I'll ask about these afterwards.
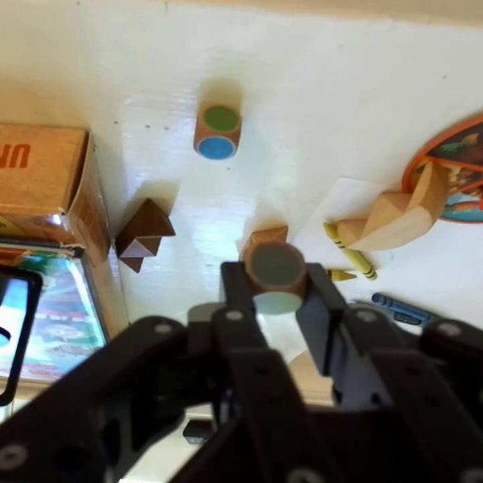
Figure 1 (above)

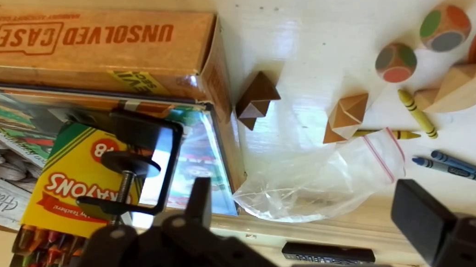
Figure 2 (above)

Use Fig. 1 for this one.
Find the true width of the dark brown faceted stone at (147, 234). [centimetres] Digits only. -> 2.7
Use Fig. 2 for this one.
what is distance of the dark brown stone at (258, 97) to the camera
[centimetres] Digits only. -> 27.6
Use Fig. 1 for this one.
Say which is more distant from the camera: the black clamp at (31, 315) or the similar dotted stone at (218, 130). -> black clamp
